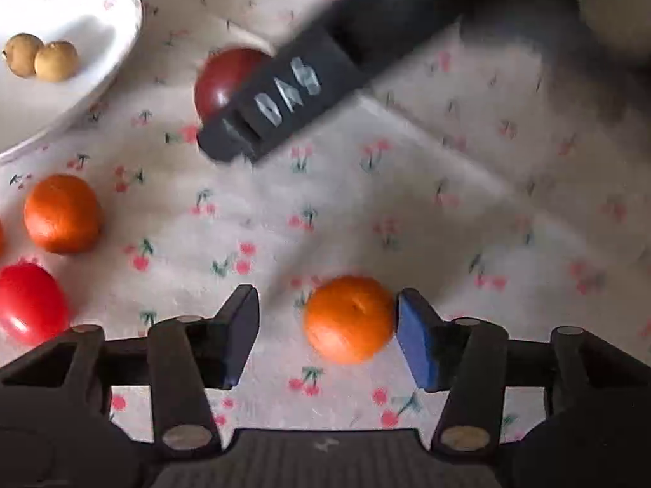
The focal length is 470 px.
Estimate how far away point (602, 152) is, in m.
0.220
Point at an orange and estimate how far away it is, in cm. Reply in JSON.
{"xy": [349, 318], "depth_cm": 14.3}
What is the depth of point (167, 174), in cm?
21.1
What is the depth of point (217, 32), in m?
0.275
